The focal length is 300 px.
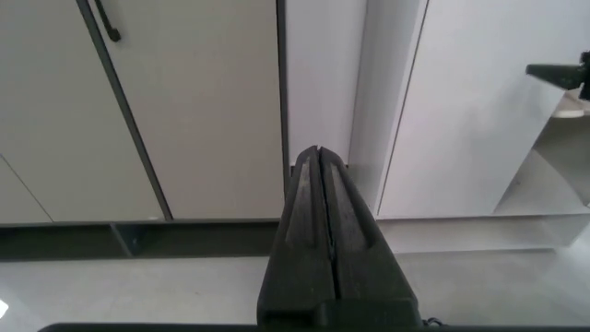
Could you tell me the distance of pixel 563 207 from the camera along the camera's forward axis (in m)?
0.64

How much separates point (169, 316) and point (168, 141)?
365mm

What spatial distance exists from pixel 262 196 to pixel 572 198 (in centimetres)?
66.9

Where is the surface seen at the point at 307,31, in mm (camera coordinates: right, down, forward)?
(26, -289, 624)

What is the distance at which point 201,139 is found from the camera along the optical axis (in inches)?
19.32

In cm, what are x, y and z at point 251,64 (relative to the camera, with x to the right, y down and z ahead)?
(-6.0, -14.8, 41.6)

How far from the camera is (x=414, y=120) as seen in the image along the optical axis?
48.7 centimetres

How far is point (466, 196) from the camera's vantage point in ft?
1.96

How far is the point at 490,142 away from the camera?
51.1 cm

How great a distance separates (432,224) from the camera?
68.6 cm

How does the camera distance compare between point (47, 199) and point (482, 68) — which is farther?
point (47, 199)

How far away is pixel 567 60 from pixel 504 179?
22.6 centimetres

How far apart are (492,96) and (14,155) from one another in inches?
31.94

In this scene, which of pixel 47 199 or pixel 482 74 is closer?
pixel 482 74

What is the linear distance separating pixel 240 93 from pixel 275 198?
22.4 cm

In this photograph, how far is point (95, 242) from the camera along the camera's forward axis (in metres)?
0.70

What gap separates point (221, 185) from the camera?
1.827ft

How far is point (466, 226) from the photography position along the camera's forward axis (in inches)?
28.27

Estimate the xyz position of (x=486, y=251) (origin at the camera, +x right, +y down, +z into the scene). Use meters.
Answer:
(0.459, 0.192, 0.717)

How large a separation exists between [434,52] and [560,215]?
0.51 meters

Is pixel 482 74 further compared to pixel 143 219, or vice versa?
pixel 143 219
